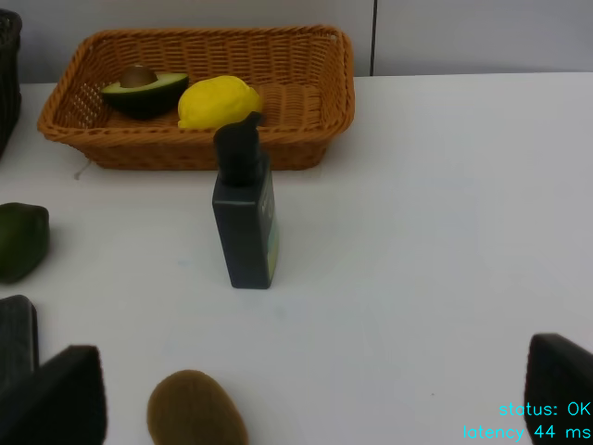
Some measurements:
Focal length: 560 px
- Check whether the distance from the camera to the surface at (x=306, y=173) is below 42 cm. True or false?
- False.
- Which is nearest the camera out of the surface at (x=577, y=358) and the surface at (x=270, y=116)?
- The surface at (x=577, y=358).
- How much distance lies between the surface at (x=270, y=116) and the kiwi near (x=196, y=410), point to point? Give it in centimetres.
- 36.7 cm.
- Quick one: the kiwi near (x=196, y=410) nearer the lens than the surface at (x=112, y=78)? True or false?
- True.
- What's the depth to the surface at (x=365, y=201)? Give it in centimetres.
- 53.0 cm.
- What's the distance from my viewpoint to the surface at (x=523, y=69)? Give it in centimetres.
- 70.4 cm.
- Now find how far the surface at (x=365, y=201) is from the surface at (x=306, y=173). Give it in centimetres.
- 7.1 cm.
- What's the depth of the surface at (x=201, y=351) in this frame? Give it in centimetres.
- 42.7 cm.
